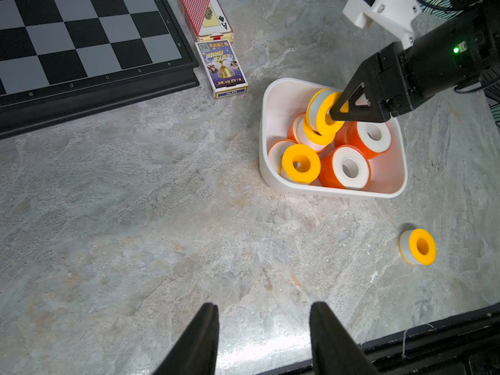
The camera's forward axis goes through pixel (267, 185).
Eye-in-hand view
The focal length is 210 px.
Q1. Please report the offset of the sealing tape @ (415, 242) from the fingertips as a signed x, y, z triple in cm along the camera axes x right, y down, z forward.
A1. (26.3, 3.4, 27.0)

